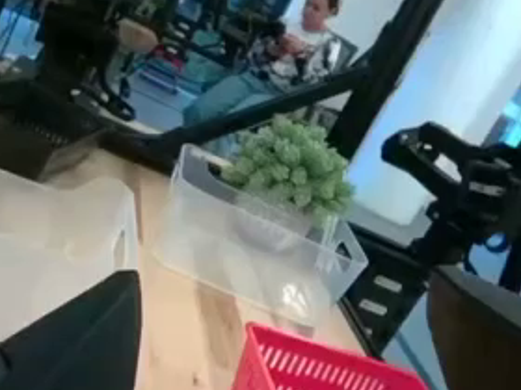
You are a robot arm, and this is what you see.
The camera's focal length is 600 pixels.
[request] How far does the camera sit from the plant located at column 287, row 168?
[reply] Around 66.5 centimeters.
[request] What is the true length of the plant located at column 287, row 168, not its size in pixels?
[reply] Around 14.5 centimeters.
